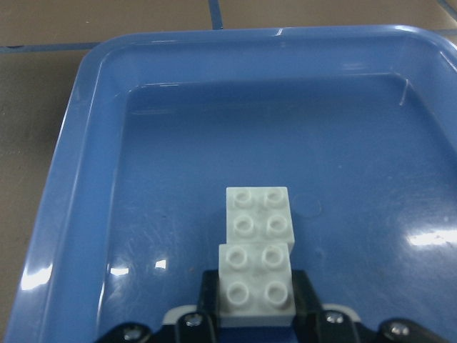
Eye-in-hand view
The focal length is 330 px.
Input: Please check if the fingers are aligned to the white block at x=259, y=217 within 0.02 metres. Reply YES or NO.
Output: NO
